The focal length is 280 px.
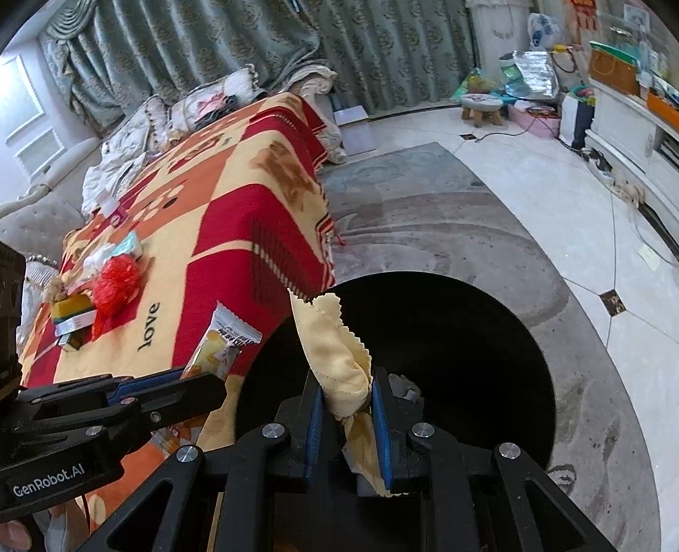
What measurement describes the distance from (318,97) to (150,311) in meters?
1.271

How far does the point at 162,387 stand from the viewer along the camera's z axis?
0.100 metres

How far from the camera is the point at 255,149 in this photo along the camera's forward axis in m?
0.470

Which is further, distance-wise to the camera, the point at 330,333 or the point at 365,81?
the point at 365,81

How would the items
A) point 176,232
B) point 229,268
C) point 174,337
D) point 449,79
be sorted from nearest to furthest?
point 174,337
point 229,268
point 176,232
point 449,79

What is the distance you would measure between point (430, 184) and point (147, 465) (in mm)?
1185

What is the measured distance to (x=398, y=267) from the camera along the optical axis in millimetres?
840

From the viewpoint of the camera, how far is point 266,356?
0.195m

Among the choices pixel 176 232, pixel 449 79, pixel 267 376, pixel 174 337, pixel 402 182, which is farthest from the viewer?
pixel 449 79

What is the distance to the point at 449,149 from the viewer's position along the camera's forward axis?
49.03 inches

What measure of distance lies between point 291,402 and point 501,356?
149 mm

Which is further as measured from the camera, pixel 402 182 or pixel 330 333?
pixel 402 182

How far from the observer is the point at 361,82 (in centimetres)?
169.5

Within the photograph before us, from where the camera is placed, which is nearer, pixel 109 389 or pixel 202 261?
pixel 109 389

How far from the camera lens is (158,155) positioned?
57.60 inches

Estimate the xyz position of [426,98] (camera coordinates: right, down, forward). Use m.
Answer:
(0.657, -1.388, 1.807)

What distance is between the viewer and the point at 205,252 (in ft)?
0.926

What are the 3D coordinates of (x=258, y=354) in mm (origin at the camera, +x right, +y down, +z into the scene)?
(-58, 55, 191)

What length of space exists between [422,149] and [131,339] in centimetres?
143.6

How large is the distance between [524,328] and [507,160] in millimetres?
1298

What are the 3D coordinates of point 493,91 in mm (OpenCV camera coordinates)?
(1000, -1256, 1381)

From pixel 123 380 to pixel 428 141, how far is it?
158.1cm

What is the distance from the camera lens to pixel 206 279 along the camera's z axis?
252 millimetres
